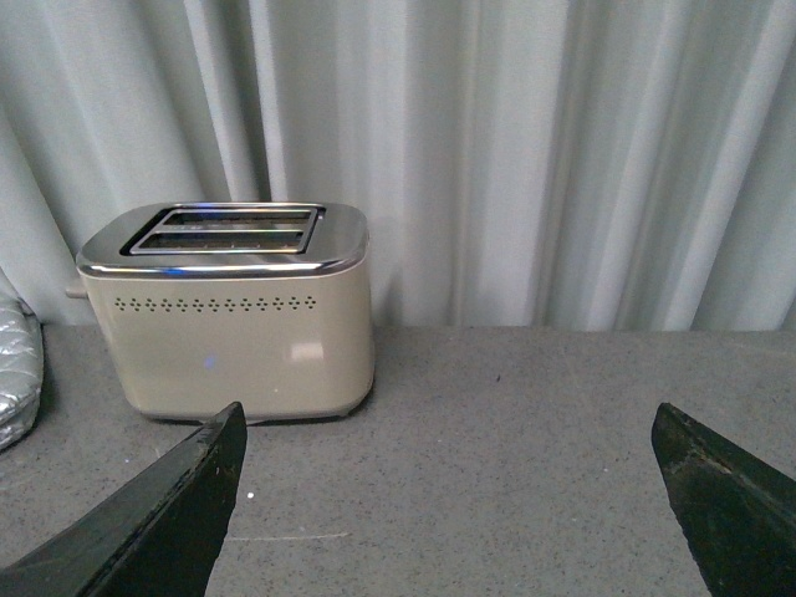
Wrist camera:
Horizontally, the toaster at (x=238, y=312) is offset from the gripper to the left.
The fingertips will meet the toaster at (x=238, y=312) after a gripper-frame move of 0.144 m to the left, 0.145 m down and 0.281 m forward.
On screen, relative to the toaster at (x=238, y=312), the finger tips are lower.
